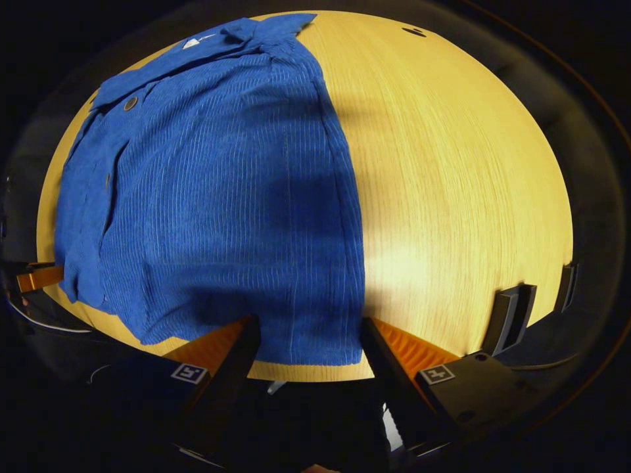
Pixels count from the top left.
The distance of the blue garment located at (221, 197) from pixel (174, 309) is about 106 millimetres.
The distance of pixel (302, 253) from pixel (192, 280) is about 83 millimetres.
The Euclidean distance from pixel (417, 204) to pixel (294, 138) measures 104 millimetres.
A string stretched from pixel (233, 242) to pixel (135, 257) would measure 94 millimetres.
The range from the camera to the blue garment located at (221, 197) is 129 millimetres.
In this image, the depth of pixel (294, 138) is roughly 134 millimetres.
The distance from the camera to pixel (233, 242) comes out to 127 millimetres.
The distance between the lens and pixel (192, 280) is 129 millimetres.
